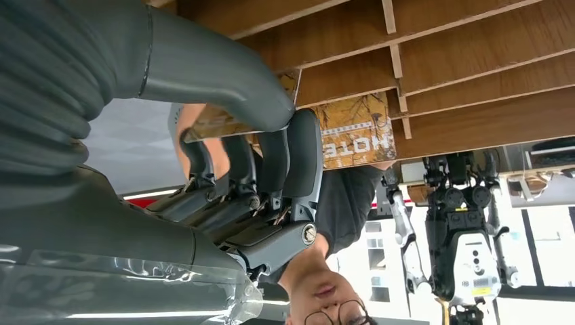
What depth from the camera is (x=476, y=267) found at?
4.405 feet

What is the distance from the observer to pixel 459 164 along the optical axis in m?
1.513

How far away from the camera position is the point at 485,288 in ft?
4.327

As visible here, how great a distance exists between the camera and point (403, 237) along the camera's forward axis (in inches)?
55.48

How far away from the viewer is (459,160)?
1.515 meters

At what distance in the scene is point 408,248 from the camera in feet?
4.576
